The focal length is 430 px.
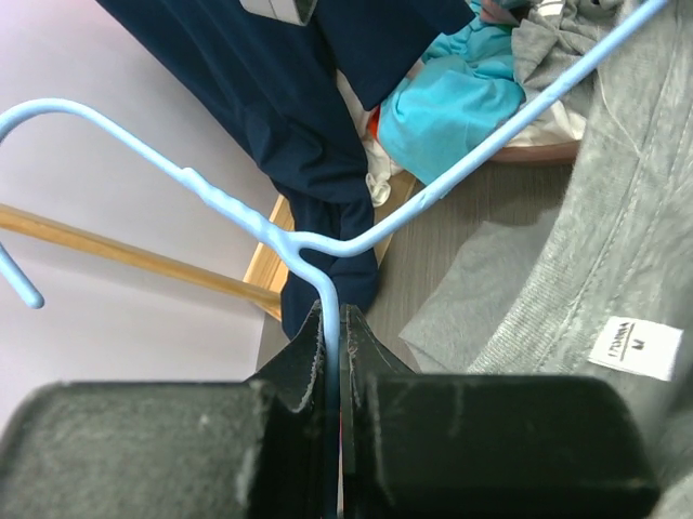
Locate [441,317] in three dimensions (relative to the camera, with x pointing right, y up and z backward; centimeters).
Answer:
(10.9, -6.5, -49.5)

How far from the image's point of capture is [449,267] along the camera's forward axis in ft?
1.71

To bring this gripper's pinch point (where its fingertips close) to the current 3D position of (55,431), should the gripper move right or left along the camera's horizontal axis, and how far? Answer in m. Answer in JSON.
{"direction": "left", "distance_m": 0.018}

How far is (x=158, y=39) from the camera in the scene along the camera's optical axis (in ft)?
1.81

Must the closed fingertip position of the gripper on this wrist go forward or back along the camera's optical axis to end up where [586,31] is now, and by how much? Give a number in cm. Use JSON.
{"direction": "forward", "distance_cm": 19.6}

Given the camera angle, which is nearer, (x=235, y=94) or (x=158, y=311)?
(x=235, y=94)

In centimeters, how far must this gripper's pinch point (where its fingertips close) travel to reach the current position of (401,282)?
42.5

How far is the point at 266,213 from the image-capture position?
79.7 centimetres

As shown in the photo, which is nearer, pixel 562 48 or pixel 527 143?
pixel 562 48

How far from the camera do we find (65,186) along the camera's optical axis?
56.3 centimetres

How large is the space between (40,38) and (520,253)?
2.206 feet

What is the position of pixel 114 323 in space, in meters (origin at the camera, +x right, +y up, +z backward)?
(-0.324, -0.086, -0.586)

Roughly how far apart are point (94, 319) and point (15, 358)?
9.5cm

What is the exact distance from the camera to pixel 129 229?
2.022 ft

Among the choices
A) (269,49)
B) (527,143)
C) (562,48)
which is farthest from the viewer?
(269,49)

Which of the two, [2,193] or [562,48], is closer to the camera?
[562,48]

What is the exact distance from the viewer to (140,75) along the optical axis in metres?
0.66

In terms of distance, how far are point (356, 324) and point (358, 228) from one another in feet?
1.35

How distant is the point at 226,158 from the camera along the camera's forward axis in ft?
2.46

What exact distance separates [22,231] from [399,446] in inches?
20.14

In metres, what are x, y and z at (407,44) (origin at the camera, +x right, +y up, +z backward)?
(0.058, 0.211, -0.410)

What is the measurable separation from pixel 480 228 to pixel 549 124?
158 mm

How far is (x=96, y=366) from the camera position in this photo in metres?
0.56

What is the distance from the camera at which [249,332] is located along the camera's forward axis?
741 mm

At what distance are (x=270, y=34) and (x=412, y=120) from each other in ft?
0.58

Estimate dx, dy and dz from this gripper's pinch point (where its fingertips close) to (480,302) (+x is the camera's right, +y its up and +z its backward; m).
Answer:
(0.150, -0.026, -0.320)

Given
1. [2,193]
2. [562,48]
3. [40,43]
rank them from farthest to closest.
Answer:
[40,43]
[2,193]
[562,48]
